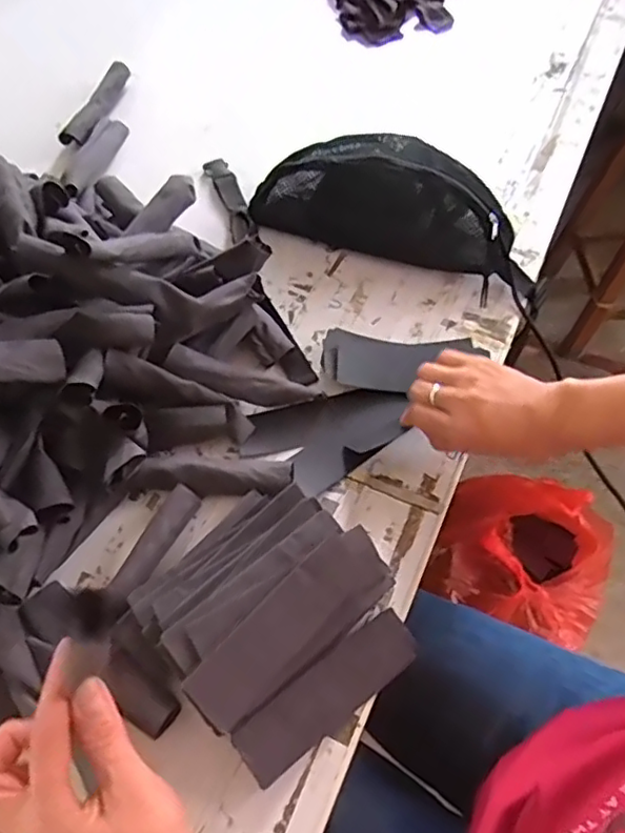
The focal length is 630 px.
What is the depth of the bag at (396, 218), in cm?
67.8
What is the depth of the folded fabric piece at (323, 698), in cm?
46.0
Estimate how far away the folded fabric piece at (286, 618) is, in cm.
45.0
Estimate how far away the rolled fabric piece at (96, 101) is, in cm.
80.4
